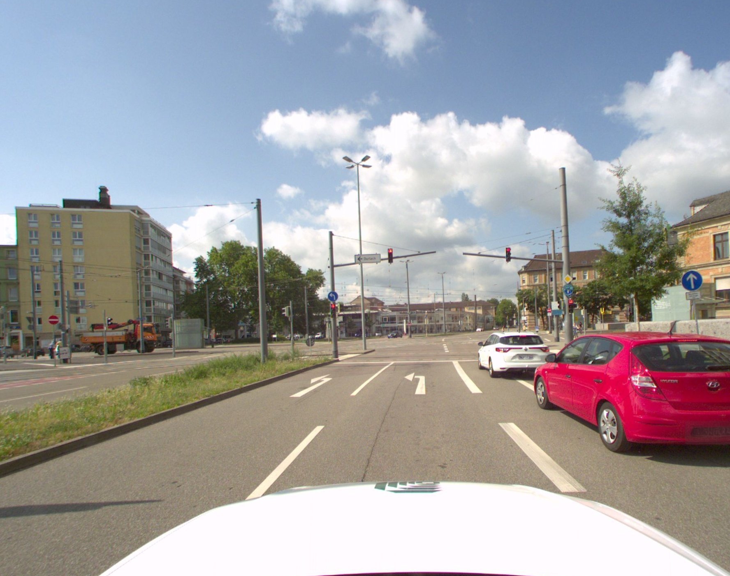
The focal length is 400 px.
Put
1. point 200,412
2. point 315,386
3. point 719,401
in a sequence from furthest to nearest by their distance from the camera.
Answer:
1. point 315,386
2. point 200,412
3. point 719,401

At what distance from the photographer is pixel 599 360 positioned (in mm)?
5548

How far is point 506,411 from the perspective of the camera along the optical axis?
6.96m

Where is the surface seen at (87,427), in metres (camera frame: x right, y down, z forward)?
(-4.19, 2.12, 6.33)

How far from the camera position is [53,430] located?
20.6 ft

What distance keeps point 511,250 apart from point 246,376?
54.3 ft

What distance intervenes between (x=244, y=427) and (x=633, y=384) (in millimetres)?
5600

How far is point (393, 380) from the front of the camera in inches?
468

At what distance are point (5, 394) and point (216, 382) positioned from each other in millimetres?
6727

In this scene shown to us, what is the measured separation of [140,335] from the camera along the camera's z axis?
45.6 metres

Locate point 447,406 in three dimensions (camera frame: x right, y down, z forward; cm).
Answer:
(163, 231, 752)

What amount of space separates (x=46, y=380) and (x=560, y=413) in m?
20.2

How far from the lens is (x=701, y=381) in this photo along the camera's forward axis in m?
3.92

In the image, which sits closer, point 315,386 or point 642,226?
point 315,386

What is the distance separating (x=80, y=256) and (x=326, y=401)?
248 ft

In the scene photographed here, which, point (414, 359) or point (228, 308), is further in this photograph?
point (228, 308)

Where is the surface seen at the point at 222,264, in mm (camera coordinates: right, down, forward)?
(-27981, -4180, 83628)

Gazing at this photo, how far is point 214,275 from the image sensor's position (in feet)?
274

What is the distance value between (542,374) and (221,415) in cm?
599

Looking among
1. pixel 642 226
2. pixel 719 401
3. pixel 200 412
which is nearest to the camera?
pixel 719 401

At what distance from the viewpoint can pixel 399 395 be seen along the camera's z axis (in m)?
9.09

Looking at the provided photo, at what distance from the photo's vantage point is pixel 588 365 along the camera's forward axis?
5.31 meters

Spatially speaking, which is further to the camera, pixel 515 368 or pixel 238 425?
pixel 515 368
